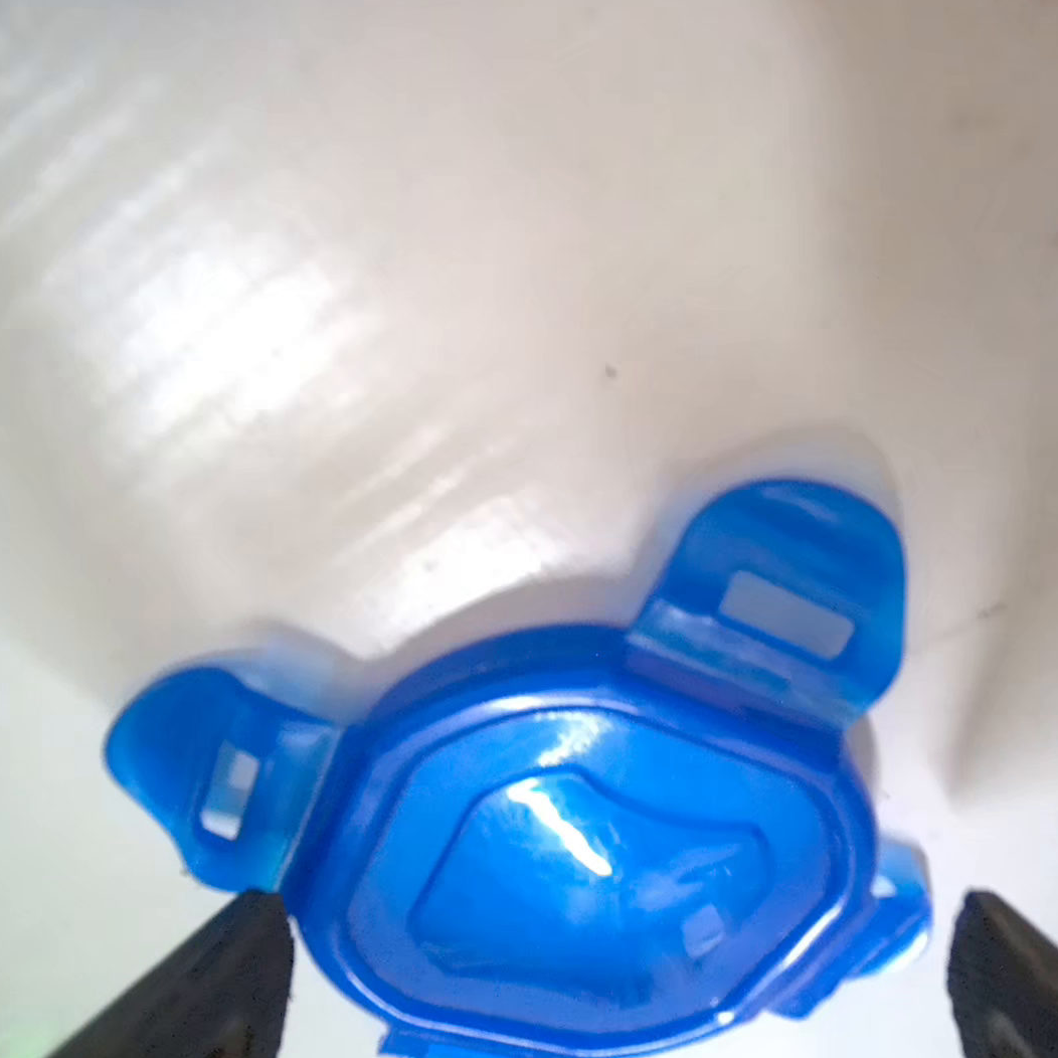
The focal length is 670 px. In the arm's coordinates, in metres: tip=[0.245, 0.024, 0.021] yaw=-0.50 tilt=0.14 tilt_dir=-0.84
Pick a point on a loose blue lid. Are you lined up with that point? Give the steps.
Loose blue lid: pixel (584, 862)
Going straight down, the gripper lands at: (615, 896)
Offset right in the picture ≈ -0.004 m
Offset up in the picture ≈ 0.007 m
Picture right, in the arm's axes = (cos(yaw), sin(yaw)) = (cos(-0.50), sin(-0.50)) = (0.878, -0.479)
Picture up, in the arm's axes = (-sin(yaw), cos(yaw)) = (0.479, 0.878)
Move = offset right * picture right + offset up * picture up = -0.004 * (0.878, -0.479) + 0.007 * (0.479, 0.878) = (0.000, 0.008) m
Target = tip + move = (0.245, 0.024) + (0.000, 0.008) = (0.245, 0.032) m
Distance to move = sqrt(0.000^2 + 0.008^2) = 0.008 m
Lined up (within 0.02 m)? 0.008 < 0.02, so yes
